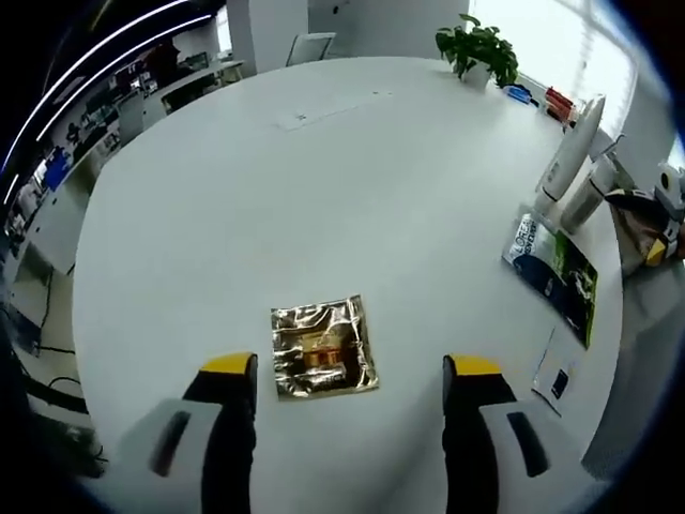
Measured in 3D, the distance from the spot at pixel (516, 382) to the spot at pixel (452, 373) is 96 millimeters.
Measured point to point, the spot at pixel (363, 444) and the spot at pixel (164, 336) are 172 millimeters apart.
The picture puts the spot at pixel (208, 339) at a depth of 136 millimeters.
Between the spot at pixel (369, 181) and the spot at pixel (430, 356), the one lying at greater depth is the spot at pixel (369, 181).
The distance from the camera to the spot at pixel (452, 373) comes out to 86 millimeters.
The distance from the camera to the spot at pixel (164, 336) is 132 millimeters.
